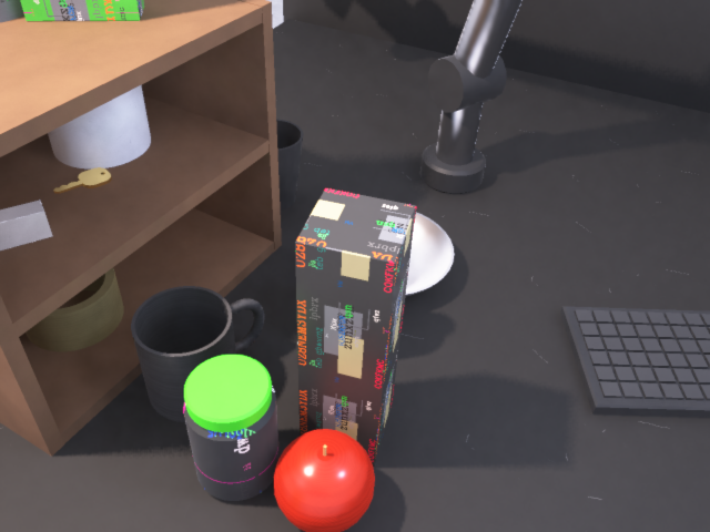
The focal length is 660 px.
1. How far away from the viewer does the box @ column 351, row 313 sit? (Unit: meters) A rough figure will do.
0.44
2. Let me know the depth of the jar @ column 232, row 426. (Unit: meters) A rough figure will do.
0.46
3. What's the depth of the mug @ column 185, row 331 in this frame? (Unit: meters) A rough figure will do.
0.62
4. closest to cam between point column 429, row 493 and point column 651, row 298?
point column 429, row 493
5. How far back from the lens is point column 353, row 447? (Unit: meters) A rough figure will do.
0.49
